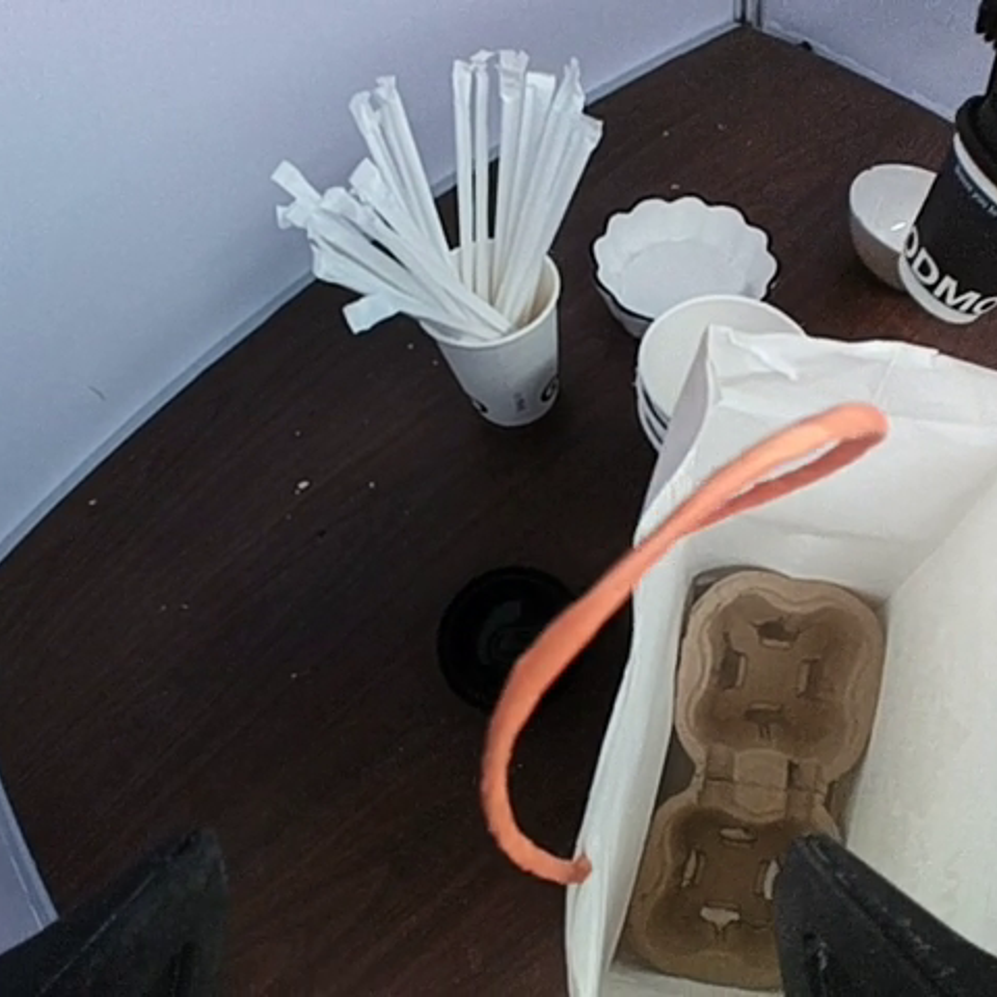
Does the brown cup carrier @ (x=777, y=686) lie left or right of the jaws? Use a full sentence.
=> The brown cup carrier @ (x=777, y=686) is positioned to the gripper's right.
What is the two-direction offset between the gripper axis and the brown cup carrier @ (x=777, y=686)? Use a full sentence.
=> The alignment correction needed for the brown cup carrier @ (x=777, y=686) in gripper coordinates is 5.9 inches right and 5.5 inches down.
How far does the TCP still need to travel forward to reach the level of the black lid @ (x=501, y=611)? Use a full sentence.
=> The remaining forward travel before the fingers are even with the black lid @ (x=501, y=611) is 11.9 inches.
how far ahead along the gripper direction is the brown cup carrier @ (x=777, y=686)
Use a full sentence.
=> The approach depth from the fingertips to the brown cup carrier @ (x=777, y=686) is about 8.7 inches.
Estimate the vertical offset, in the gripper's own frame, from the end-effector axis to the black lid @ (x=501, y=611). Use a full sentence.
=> The up/down offset of the black lid @ (x=501, y=611) from the tool axis, in the gripper's own frame, is 5.5 inches down.
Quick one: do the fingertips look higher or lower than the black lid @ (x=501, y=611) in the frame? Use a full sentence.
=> The fingertips are lower in the frame.
